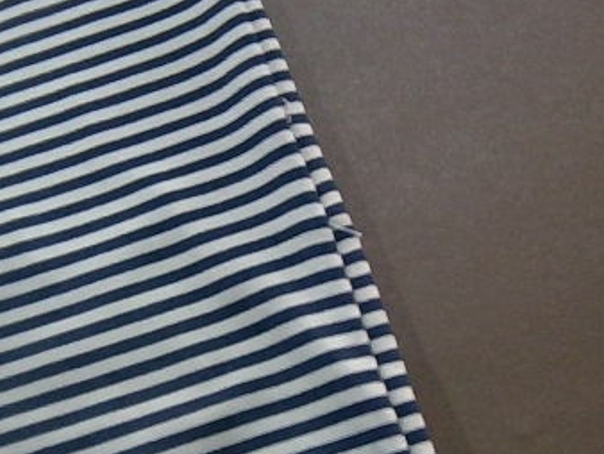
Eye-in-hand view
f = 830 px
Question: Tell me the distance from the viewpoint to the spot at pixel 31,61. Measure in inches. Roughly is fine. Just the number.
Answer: 9

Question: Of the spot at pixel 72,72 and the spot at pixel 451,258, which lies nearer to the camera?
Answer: spot at pixel 451,258

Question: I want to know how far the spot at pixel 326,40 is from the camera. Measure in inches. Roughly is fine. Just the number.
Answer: 8

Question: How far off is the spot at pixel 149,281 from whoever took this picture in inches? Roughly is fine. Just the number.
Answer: 8

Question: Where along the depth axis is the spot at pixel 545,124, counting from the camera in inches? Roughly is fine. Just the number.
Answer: 8

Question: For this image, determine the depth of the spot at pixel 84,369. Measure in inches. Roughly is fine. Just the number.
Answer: 8

